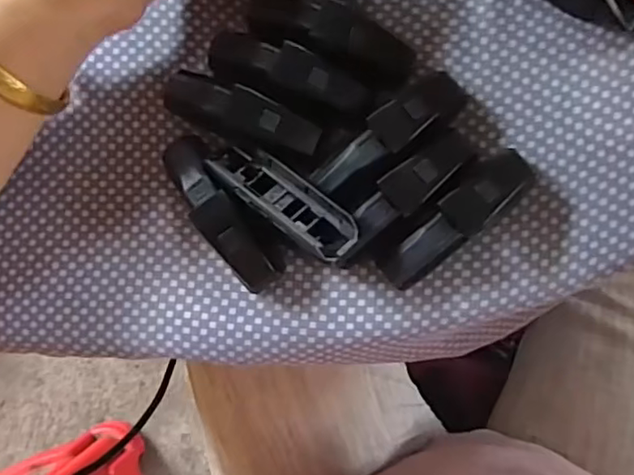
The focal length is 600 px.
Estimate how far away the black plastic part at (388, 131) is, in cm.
24.7
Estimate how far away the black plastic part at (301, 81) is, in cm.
25.1
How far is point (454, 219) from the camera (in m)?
0.233
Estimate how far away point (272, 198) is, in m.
0.231
